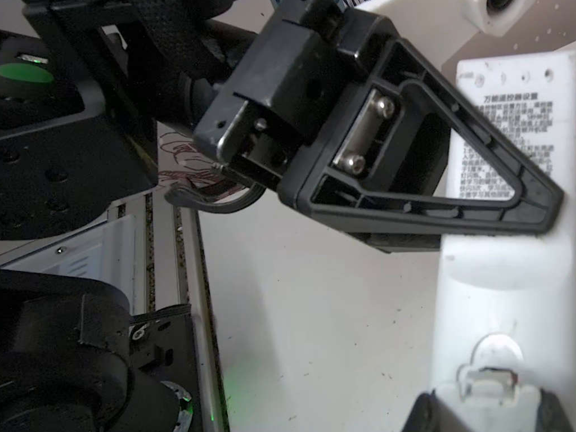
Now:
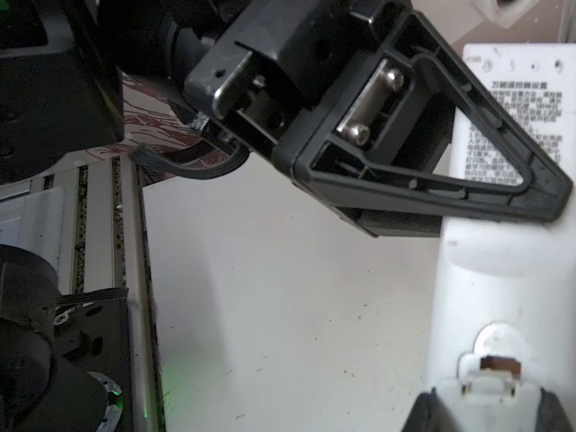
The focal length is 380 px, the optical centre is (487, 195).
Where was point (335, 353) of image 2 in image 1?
[373, 357]
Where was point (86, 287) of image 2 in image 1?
[157, 304]
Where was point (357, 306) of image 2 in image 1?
[392, 311]
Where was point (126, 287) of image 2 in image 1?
[190, 303]
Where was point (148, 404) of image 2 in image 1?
[214, 408]
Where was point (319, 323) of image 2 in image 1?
[357, 329]
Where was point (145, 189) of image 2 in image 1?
[200, 211]
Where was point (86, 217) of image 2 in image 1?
[154, 240]
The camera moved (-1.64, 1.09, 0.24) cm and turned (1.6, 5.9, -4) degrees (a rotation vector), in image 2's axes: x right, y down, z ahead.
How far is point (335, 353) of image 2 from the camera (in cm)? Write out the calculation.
Match in image 1: (373, 357)
Lens distortion: small, but non-square pixels can throw off triangulation
Depth by eye ≈ 30.6 cm
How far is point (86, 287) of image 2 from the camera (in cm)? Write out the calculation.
Match in image 1: (157, 304)
Lens distortion: small, but non-square pixels can throw off triangulation
Depth by eye ≈ 33.5 cm
